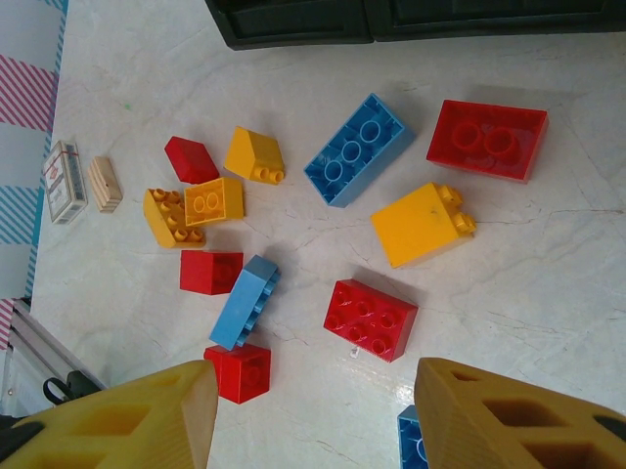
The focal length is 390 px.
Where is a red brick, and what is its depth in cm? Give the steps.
Position in the image: (371, 319)
Endpoints: (329, 304), (408, 336)
Span in the image = √((408 - 329)² + (336 - 304)²) = 85 px
Real span ≈ 5.0 cm
Distance from the camera = focal length · real span / span in the image = 390 · 5.0 / 85 = 22.9 cm
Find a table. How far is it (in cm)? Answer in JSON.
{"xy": [548, 294], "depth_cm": 18.8}
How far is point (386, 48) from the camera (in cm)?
24.1
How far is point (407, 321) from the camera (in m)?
0.22
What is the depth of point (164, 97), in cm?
37.8
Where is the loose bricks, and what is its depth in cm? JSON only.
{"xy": [357, 149], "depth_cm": 23.6}
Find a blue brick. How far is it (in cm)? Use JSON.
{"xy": [245, 302], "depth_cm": 26.5}
